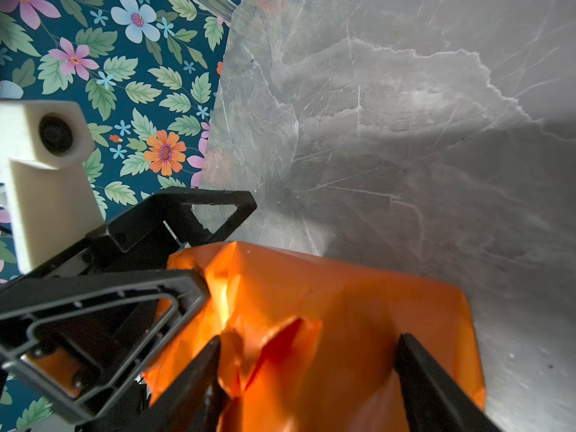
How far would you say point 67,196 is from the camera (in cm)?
15.8

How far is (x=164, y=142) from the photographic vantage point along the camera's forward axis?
63.9cm

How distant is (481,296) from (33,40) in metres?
0.775

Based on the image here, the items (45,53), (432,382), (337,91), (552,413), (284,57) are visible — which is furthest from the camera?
(45,53)

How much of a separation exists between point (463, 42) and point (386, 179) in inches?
4.05

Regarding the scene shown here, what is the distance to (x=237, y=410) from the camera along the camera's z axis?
0.079 metres

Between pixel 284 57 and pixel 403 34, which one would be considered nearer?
pixel 403 34

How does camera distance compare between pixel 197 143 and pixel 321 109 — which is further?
pixel 197 143

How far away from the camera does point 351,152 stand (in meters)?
0.226

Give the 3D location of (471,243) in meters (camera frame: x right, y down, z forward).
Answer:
(0.113, 0.016, 0.138)

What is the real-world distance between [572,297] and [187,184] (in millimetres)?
717

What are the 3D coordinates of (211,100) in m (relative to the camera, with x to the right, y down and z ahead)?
(-0.205, -0.299, 0.679)

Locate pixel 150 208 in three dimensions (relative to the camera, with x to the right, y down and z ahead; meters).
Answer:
(-0.107, -0.006, 0.201)

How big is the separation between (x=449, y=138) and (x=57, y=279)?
22.8cm

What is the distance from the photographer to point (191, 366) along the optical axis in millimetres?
78

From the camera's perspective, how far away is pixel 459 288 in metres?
0.138

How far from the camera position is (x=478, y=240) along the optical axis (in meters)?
0.136

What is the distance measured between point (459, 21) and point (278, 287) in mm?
214

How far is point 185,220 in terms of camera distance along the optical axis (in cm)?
21.4

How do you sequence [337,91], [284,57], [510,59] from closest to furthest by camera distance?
[510,59] < [337,91] < [284,57]

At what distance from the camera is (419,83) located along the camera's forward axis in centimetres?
17.8

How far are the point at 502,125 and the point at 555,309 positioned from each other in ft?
0.323

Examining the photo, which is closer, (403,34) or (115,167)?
(403,34)
